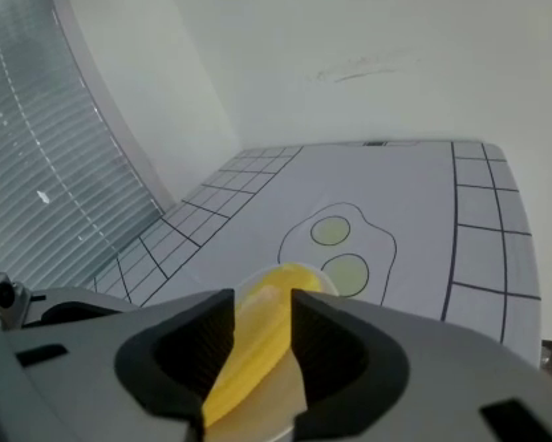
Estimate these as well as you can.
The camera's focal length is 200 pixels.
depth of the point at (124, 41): 27.1cm
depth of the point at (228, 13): 28.2cm
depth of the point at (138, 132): 36.5cm
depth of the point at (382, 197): 23.5cm
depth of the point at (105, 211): 36.9cm
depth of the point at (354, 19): 20.2cm
